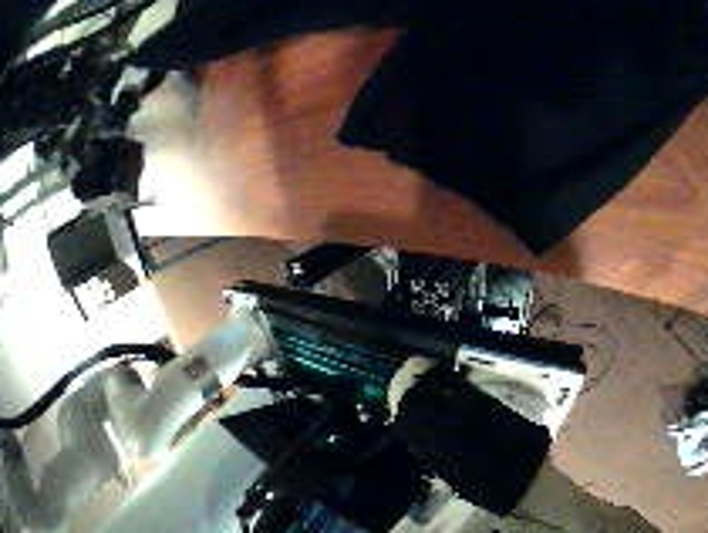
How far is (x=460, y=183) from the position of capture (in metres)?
0.13

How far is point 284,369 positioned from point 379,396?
228 millimetres

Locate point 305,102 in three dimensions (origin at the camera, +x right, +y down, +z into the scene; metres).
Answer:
(-0.040, -0.125, 0.182)

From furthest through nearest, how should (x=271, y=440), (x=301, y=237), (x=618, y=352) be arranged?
(x=618, y=352) > (x=271, y=440) > (x=301, y=237)

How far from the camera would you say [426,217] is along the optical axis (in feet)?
0.52

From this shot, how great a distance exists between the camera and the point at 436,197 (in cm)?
15.0

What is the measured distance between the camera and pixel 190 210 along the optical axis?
0.37 metres

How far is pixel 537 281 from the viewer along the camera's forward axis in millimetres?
779

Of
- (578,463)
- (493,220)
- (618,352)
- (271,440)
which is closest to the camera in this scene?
(493,220)

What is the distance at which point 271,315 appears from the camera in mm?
433

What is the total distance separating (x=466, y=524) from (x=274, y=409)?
0.46 m

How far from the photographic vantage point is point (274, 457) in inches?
12.76

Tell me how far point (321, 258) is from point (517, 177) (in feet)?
1.18

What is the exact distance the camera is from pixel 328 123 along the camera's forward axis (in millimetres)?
177

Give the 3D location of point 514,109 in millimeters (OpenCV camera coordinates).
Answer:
(75, -82, 102)

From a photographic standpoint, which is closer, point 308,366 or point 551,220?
point 551,220

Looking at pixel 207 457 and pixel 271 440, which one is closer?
pixel 271 440

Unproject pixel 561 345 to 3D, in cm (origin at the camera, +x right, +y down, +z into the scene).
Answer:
(21.0, 7.5, 19.7)

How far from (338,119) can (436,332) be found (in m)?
0.22

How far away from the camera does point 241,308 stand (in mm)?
478

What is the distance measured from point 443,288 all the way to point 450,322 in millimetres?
40

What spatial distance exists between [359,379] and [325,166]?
11.88 inches

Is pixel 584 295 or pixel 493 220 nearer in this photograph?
pixel 493 220
